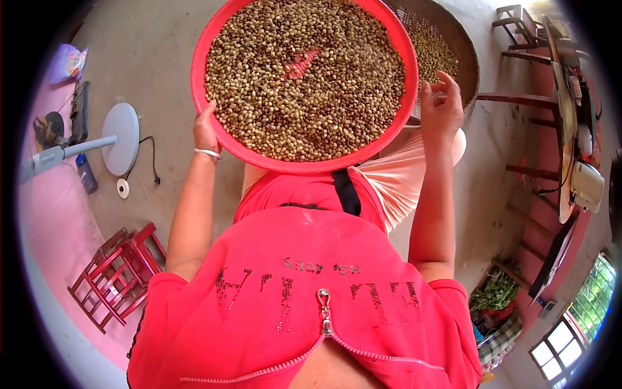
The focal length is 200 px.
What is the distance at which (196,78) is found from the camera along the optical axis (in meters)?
0.287

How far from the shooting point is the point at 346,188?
0.340 meters

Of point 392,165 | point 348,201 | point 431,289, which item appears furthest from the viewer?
point 392,165

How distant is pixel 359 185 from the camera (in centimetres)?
39.4

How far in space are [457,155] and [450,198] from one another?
0.226m

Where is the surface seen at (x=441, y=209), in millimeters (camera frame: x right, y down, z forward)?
(198, 16, 287)

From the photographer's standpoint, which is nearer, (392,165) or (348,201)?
(348,201)

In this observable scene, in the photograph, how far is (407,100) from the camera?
378mm

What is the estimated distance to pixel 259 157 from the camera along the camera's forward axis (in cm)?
37.4

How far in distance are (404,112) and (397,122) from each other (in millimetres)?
31

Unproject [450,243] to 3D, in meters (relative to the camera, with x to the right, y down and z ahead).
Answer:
(0.221, 0.075, 0.286)

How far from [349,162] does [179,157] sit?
2.906ft

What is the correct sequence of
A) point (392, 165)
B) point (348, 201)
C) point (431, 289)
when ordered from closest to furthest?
point (431, 289)
point (348, 201)
point (392, 165)

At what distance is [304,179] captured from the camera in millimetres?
356

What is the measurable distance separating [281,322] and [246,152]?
32.7cm

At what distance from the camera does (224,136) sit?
1.136 ft

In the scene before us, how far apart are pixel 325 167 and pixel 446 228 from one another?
9.81 inches

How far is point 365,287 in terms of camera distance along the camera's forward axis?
0.166 metres

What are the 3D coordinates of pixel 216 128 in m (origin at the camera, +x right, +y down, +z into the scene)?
(-0.211, -0.142, 0.338)

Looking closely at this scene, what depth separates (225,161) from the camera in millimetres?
810

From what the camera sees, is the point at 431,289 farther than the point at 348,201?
No

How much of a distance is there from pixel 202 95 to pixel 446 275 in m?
0.572
